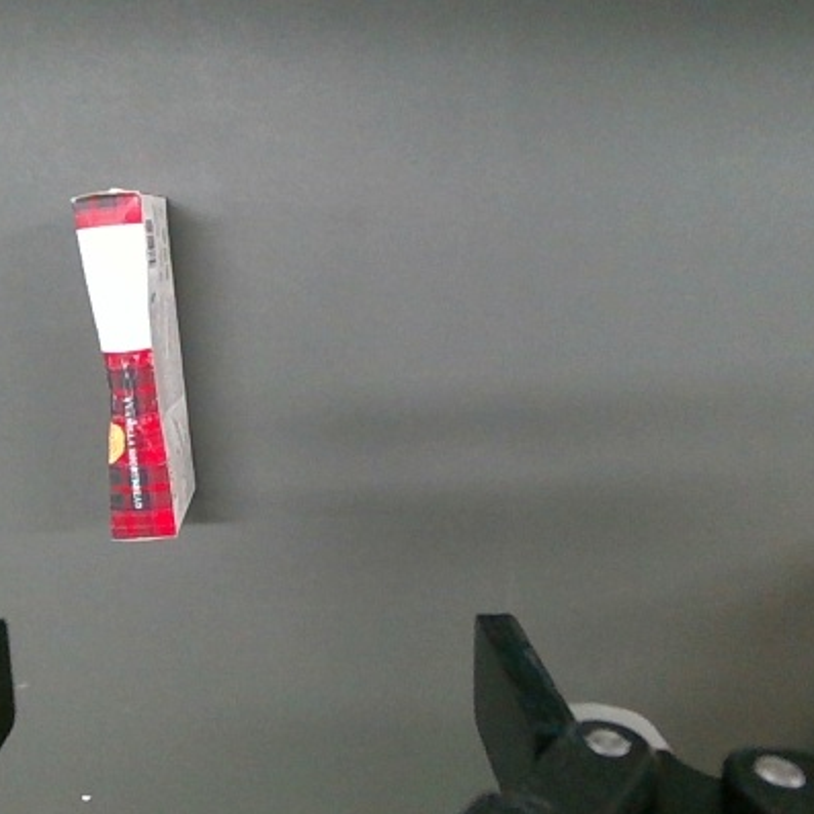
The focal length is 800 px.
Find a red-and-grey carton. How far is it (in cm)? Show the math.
Pixel: (136, 368)
Endpoints: (117, 189), (155, 537)
Size in the image = √((155 − 117)² + (537 − 189)²) = 350 px
Physical size ≈ 21.0 cm
Depth = focal length × physical size ÷ size in the image = 800 × 21.0 ÷ 350 = 48.0 cm
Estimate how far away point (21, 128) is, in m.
0.516
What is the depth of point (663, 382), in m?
0.551
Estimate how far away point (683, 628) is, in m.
0.589
